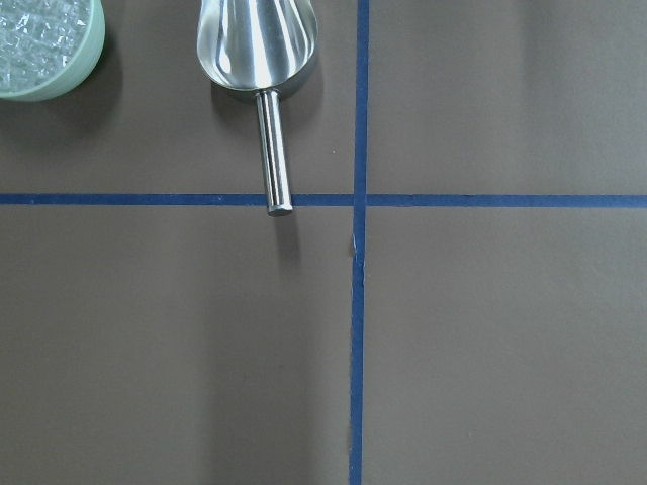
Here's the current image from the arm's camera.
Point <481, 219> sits 38 cm from the camera.
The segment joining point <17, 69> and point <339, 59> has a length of 27 cm.
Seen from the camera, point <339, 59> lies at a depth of 40 cm.
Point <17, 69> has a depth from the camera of 38 cm.
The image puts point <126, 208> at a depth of 41 cm.
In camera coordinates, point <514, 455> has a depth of 37 cm.
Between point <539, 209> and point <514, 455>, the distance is 20 cm.
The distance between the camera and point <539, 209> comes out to 38 cm.
